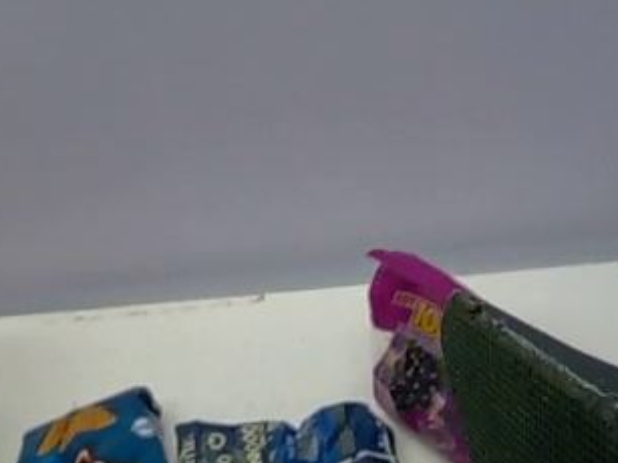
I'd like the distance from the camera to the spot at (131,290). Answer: 0.998 meters
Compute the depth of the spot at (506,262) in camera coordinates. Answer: 0.912 meters
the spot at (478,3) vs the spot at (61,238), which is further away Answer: the spot at (61,238)
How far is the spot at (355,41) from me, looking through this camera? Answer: 0.771 meters
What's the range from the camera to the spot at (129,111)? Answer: 0.841 meters
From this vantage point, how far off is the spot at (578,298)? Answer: 0.818 meters
